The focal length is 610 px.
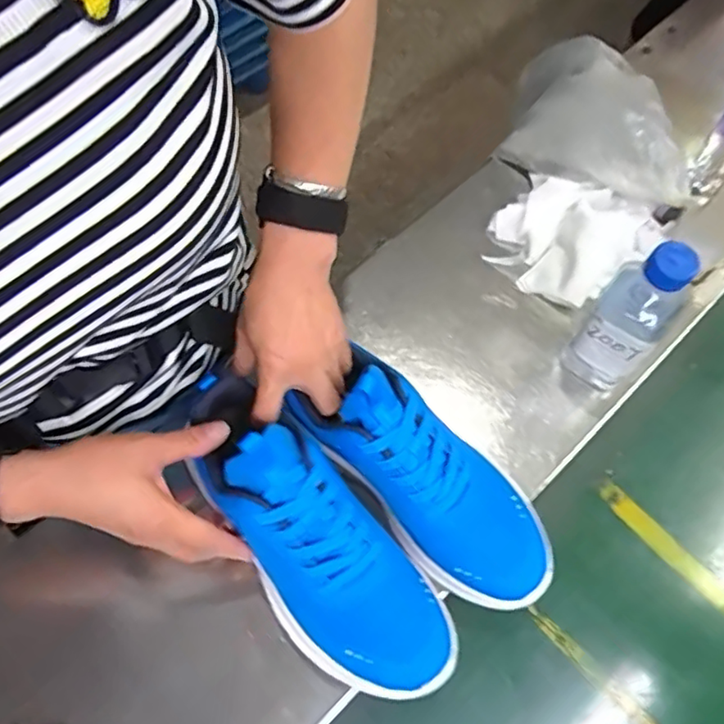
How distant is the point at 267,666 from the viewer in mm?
459

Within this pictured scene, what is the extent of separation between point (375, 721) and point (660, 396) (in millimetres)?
370

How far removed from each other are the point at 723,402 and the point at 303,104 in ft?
1.482

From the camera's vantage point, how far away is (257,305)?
1.364 feet

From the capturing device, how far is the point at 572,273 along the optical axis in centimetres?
58.9

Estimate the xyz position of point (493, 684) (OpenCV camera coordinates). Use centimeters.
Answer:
(10.1, 24.8, 47.0)

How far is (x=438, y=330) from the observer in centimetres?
59.0

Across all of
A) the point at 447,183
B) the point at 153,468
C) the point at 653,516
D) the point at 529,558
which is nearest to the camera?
the point at 153,468

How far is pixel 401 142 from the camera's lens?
1495mm

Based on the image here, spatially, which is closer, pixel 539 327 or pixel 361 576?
pixel 361 576

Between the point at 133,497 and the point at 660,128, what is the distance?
543 millimetres

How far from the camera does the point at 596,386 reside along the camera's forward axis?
54.5 cm

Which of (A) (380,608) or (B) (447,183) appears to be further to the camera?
(B) (447,183)

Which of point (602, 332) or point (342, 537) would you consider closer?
point (342, 537)

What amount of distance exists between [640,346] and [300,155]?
291 mm

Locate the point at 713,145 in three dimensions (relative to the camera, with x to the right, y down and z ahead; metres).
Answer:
(0.359, -0.221, 0.624)

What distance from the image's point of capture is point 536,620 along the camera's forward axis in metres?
0.494

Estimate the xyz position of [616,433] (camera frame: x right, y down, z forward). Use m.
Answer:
(0.230, 0.065, 0.554)

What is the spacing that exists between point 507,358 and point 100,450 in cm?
35.5

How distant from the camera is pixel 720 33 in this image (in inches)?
36.62

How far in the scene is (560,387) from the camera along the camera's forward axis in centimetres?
55.2

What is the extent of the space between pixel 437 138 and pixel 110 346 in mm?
1301

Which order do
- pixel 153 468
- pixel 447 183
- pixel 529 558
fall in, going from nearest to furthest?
pixel 153 468
pixel 529 558
pixel 447 183
